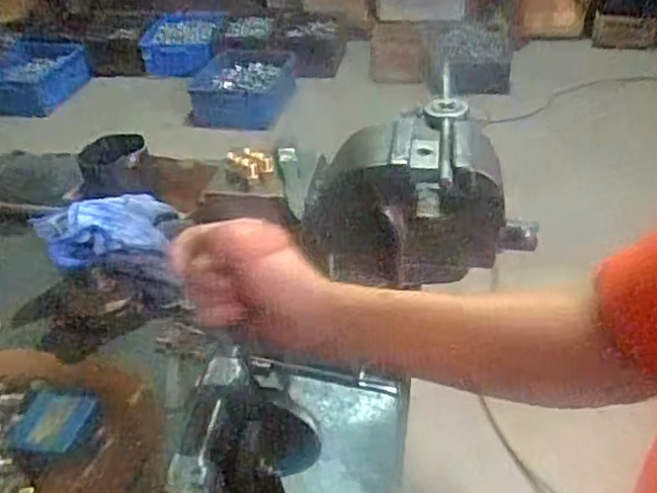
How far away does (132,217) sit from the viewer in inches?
26.99

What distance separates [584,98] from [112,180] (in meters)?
0.51

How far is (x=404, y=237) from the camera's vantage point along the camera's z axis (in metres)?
0.67

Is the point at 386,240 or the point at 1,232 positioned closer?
the point at 386,240

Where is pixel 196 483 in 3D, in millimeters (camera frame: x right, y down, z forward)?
(-62, 112, 310)

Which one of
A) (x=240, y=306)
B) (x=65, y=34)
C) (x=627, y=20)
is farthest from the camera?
(x=65, y=34)

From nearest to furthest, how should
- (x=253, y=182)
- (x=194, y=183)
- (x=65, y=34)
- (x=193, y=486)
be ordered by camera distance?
(x=193, y=486)
(x=253, y=182)
(x=194, y=183)
(x=65, y=34)

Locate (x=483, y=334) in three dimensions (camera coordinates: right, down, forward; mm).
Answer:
(105, 60, 440)

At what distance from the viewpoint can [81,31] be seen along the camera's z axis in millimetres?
2579

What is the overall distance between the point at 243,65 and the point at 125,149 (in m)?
2.17

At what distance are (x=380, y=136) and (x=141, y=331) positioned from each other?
0.31m

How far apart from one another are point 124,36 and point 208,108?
0.47 metres

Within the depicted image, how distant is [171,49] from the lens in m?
2.52

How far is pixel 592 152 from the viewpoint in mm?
614

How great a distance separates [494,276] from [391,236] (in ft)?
0.40

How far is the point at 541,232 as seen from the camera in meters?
0.66

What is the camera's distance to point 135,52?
2.56 meters

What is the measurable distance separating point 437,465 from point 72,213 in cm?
85.9

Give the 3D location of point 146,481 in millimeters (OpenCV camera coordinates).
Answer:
(-137, 177, 496)

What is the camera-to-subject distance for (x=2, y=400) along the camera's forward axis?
0.56 m

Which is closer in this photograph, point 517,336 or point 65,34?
point 517,336

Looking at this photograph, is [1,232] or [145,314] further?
[1,232]

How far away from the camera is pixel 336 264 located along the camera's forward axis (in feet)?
2.21
